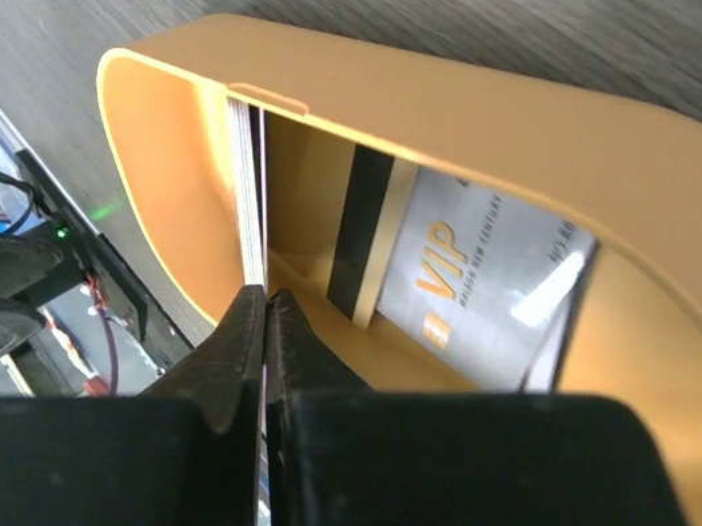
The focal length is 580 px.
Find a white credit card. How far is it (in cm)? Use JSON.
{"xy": [489, 259], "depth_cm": 14.1}
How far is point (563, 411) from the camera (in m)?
0.03
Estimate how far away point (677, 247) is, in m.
0.08
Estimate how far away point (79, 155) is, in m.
0.40
